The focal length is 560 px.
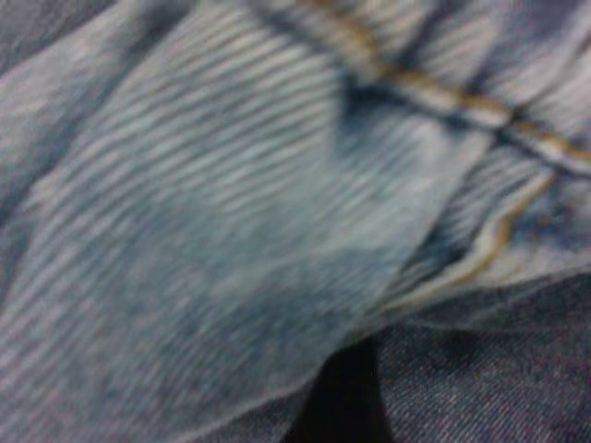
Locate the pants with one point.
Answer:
(230,240)

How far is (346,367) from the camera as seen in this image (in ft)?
0.33

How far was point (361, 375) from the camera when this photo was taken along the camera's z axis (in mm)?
99
